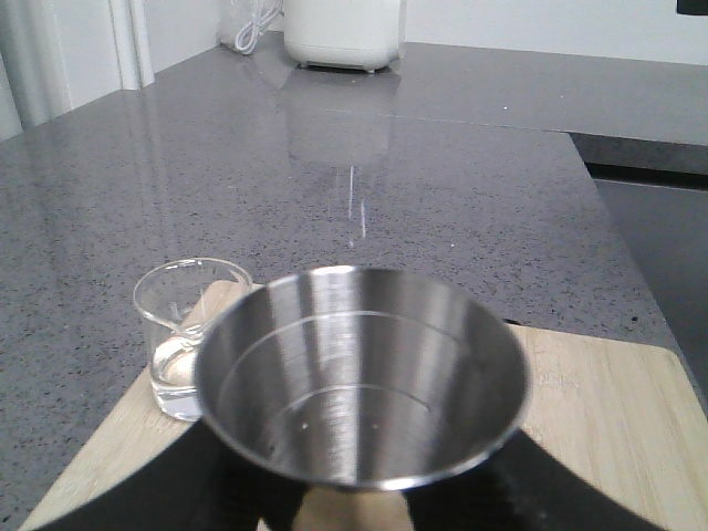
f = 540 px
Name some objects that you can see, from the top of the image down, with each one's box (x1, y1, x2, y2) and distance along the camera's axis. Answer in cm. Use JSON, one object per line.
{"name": "white kitchen appliance", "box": [283, 0, 406, 72], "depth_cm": 89.8}
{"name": "wooden cutting board", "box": [21, 326, 708, 531], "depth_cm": 26.4}

